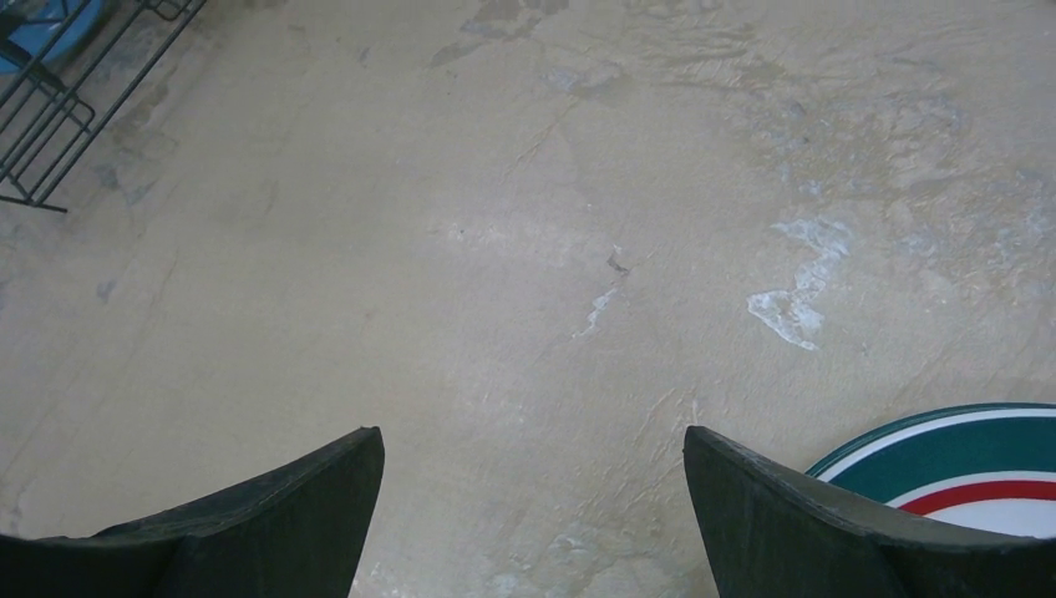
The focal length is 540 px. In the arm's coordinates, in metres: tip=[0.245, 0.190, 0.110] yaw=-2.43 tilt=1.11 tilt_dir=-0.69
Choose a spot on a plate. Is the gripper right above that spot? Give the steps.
Plate: pixel (955, 464)
Spot straight below the gripper: (603, 461)
Error right in the picture ~ 0.123 m
Error up in the picture ~ -0.006 m
Picture right, in the arm's axes = (cos(yaw), sin(yaw)) = (cos(-2.43), sin(-2.43)) = (-0.757, -0.653)
Picture up, in the arm's axes = (-sin(yaw), cos(yaw)) = (0.653, -0.757)
Move = error right * picture right + error up * picture up = 0.123 * (-0.757, -0.653) + (-0.006) * (0.653, -0.757) = (-0.097, -0.076) m
New position = tip + move = (0.245, 0.190) + (-0.097, -0.076) = (0.148, 0.114) m
Distance to move = sqrt((-0.097)**2 + (-0.076)**2) = 0.123 m
Lined up (within 0.02 m)? 0.123 >= 0.02, so no
